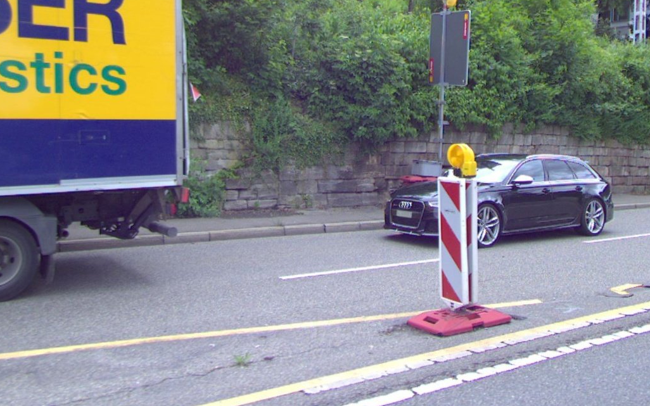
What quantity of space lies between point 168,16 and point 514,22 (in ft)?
43.6

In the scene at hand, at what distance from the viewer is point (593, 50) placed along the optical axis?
19.3 metres

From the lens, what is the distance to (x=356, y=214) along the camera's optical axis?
12.1 metres

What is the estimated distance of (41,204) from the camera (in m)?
6.50

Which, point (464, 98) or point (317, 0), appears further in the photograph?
point (464, 98)

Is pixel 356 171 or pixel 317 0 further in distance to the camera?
pixel 356 171

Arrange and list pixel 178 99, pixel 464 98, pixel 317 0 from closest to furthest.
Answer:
pixel 178 99 < pixel 317 0 < pixel 464 98

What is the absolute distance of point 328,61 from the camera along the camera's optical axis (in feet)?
46.8

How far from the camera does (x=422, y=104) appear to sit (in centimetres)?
1451

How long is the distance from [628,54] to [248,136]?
1385cm

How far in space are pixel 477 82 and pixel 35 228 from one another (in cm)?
1203

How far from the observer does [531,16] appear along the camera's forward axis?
1825 centimetres

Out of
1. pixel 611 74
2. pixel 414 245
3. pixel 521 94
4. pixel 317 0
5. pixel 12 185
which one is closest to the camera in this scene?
pixel 12 185

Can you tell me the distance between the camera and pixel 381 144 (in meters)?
14.5

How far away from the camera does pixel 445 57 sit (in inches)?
557

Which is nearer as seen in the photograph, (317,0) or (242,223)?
(242,223)

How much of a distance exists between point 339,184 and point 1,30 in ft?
29.1

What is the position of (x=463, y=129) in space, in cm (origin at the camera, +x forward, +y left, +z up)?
(1567, -349, 179)

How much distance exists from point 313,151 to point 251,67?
2187mm

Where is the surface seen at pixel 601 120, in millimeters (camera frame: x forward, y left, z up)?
(18934, -8398, 2433)

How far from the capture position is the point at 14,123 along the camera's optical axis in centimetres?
584

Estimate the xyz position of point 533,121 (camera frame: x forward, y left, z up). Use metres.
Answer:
(16.96, -5.68, 2.14)

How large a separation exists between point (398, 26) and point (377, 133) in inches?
106
